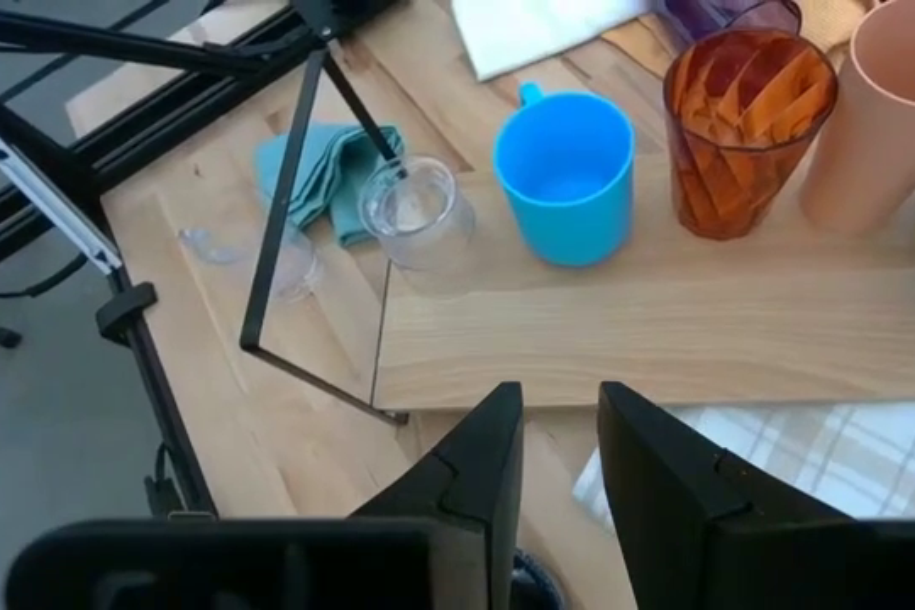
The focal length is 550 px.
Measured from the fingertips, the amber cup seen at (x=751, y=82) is 309 millimetres away.
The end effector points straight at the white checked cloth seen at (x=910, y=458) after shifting 227 millimetres to the right and 146 millimetres down.
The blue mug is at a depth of 385 millimetres.
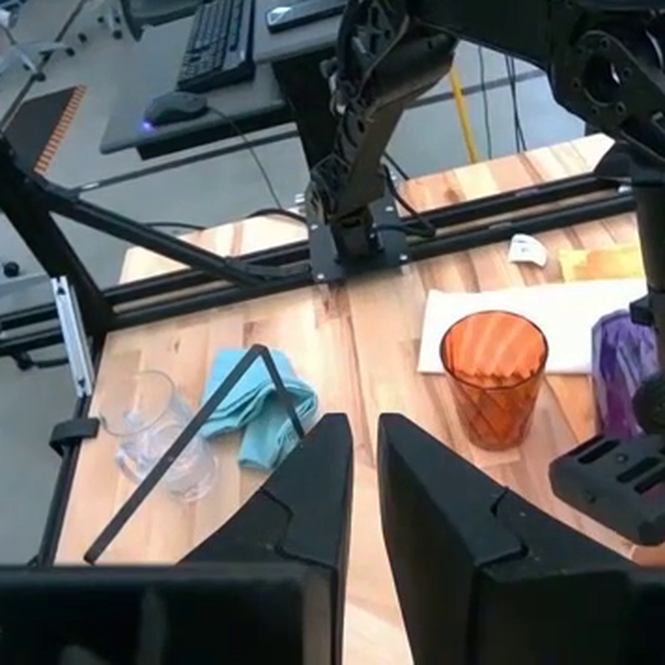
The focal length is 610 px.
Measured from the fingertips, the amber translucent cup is 443 millimetres away.
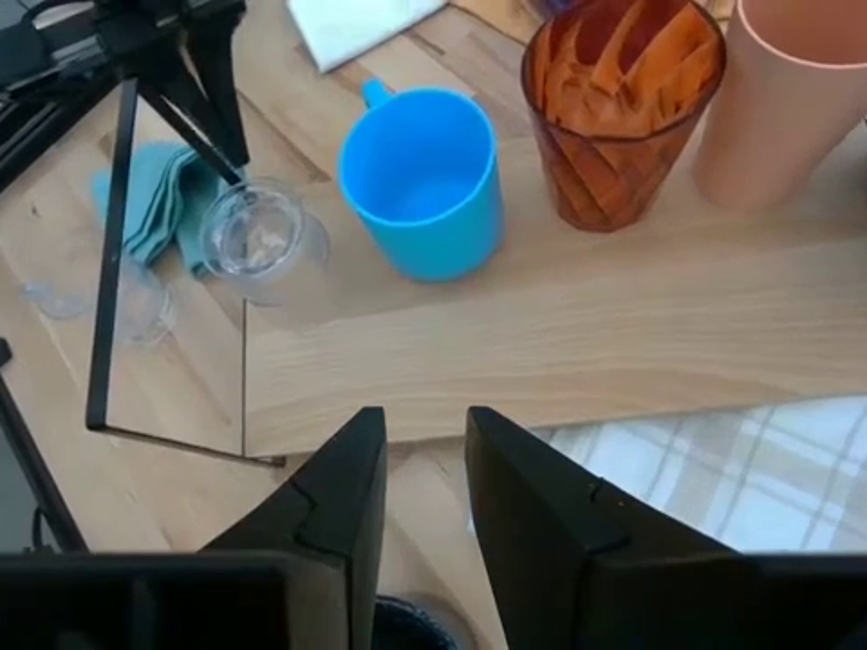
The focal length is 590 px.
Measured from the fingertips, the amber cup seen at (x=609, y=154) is 216 millimetres away.
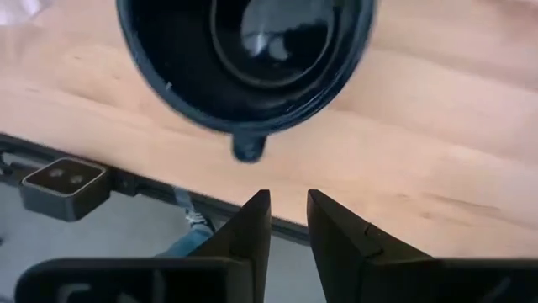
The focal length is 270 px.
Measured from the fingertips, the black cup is 110 millimetres away.
